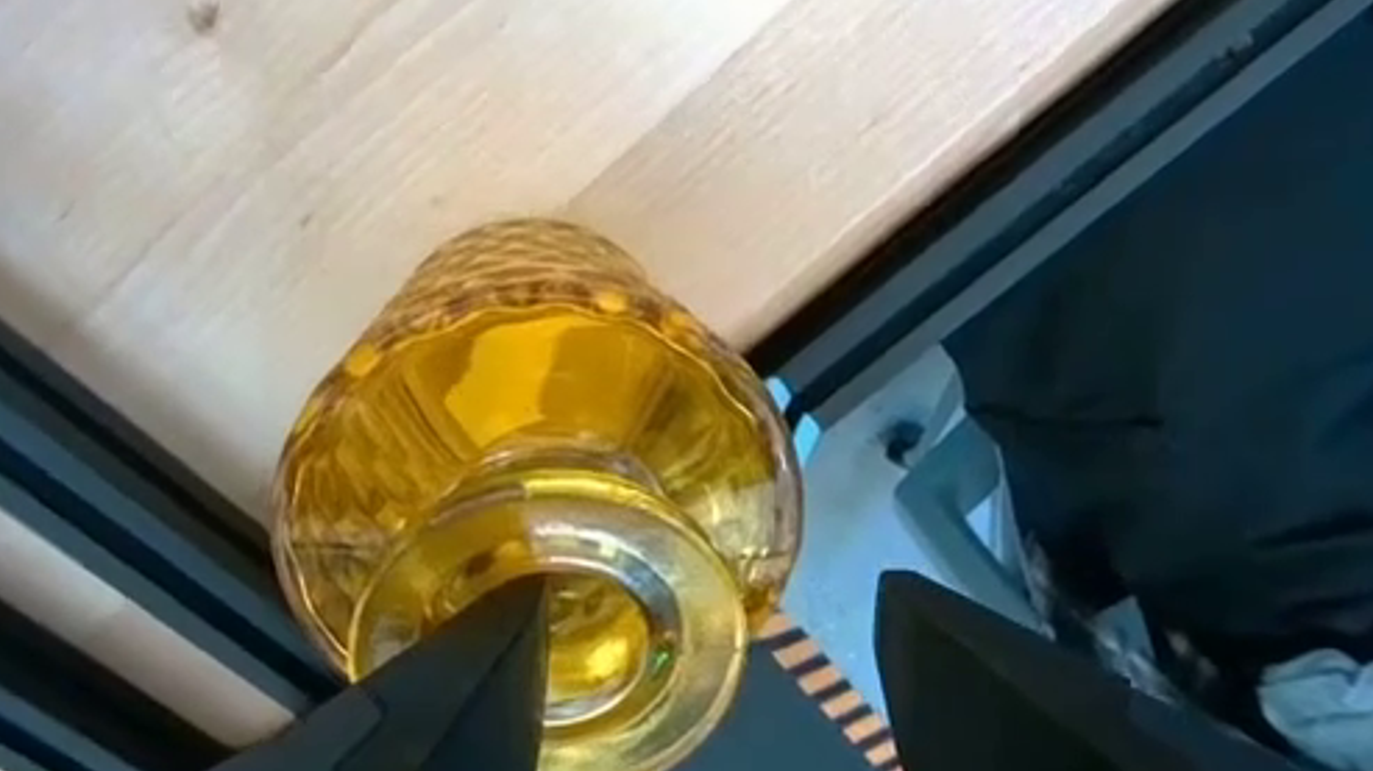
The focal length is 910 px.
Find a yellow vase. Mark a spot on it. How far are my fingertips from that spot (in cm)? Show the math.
Where the fingertips would meet: at (709, 606), depth ≈ 11.0 cm
Yellow vase: at (541, 430), depth ≈ 11.5 cm
Ahead = object depth - fingertip depth = 11.5 - 11.0 = 0.5 cm
Right of the fingertips ≈ -2.1 cm
Down from the fingertips ≈ -2.1 cm
Total distance = √(ahead² + right² + down²) = √(0.5² + (-2.1)² + (-2.1)²) = 3.0 cm
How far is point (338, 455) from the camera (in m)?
0.117
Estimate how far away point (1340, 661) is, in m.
0.476
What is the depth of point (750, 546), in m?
0.121
